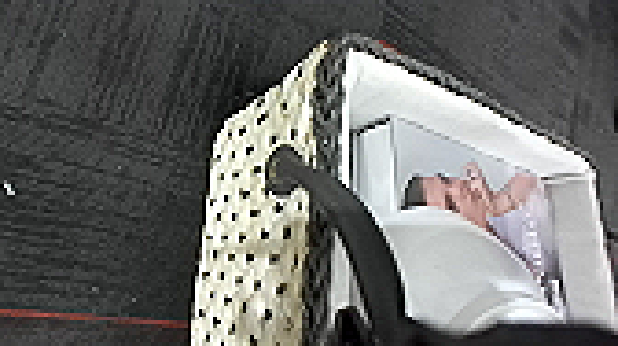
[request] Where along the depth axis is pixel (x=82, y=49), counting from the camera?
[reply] 32.1 cm.
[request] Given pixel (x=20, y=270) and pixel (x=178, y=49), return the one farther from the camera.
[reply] Pixel (x=178, y=49).
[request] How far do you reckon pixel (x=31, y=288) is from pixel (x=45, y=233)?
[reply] 5.2 cm.
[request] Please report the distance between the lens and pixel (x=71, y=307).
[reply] 31.9 cm.
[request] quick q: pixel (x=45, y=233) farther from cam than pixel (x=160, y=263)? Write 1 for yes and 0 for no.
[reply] 0
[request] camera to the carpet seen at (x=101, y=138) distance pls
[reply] 33.0 cm.
